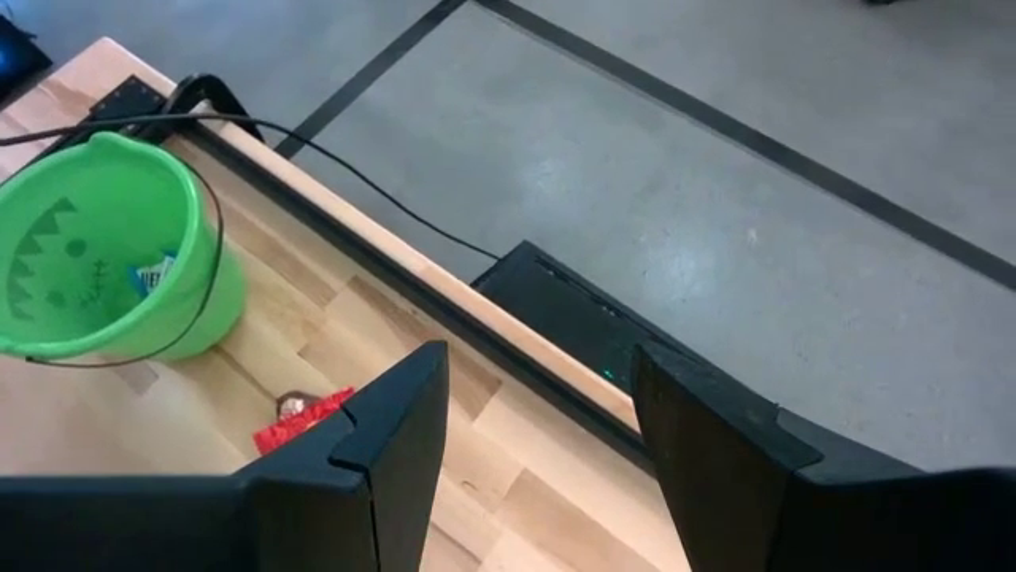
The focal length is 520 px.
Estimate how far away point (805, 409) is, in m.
1.221
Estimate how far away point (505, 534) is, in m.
0.393
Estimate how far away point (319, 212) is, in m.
0.498
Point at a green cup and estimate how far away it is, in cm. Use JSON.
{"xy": [96, 239], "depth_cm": 43.0}
